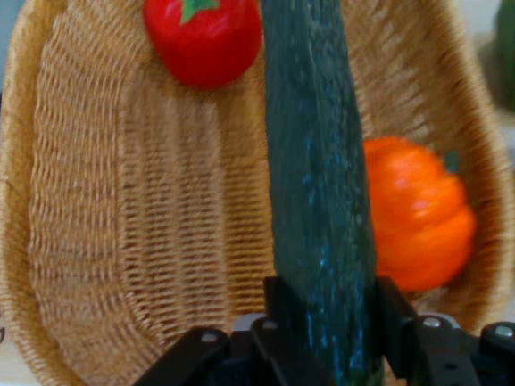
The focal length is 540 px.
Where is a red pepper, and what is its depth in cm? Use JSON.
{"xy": [203, 36], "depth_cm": 32.6}
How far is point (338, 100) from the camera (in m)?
0.170
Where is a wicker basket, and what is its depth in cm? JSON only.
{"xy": [78, 224], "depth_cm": 32.9}
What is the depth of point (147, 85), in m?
0.378
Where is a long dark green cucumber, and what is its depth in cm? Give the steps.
Pixel: (314, 178)
Edge pixels: (271, 198), (368, 192)
Size in the image = sqrt((368 - 271)^2 + (198 - 192)^2) = 97 px
Real size ≈ 3.2 cm
Distance = focal length * real size / size in the image = 540 * 3.2 / 97 = 17.8 cm
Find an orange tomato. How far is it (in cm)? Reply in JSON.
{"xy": [417, 215], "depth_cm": 25.5}
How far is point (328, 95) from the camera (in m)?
0.169
